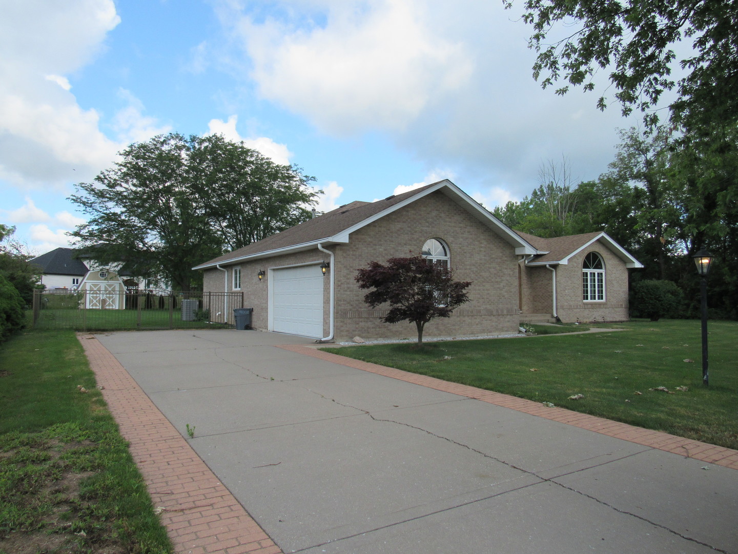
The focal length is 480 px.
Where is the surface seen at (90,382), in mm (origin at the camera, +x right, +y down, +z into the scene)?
(-4732, 1789, 8133)

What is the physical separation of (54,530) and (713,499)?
498cm

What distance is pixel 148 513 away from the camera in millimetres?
3523

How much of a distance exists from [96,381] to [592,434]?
7.82 meters

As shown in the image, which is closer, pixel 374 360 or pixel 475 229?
pixel 374 360

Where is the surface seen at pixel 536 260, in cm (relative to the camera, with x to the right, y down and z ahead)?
(869, -86, 2480)

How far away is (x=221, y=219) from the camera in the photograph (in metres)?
40.3

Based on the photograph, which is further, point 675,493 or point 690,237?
point 690,237

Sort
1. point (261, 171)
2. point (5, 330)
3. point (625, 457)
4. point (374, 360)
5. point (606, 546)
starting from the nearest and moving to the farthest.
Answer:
point (606, 546) < point (625, 457) < point (374, 360) < point (5, 330) < point (261, 171)

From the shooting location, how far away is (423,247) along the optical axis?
16.1 m

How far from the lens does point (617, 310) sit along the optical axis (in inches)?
1025

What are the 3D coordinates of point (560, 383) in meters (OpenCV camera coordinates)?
(3.34, 1.87, 8.36)

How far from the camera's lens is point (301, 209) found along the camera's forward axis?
143ft

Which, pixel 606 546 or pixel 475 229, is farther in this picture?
pixel 475 229

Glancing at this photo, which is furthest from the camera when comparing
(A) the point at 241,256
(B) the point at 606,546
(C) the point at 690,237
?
(C) the point at 690,237

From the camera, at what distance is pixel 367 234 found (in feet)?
48.5

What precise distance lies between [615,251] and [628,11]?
2032 cm

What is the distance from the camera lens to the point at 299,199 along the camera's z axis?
4288 centimetres

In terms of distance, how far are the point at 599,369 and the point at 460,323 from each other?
23.1 ft

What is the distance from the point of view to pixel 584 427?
590 centimetres

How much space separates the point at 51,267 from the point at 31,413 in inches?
2333

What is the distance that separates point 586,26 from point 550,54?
69cm

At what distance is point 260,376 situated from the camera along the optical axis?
9.09 meters
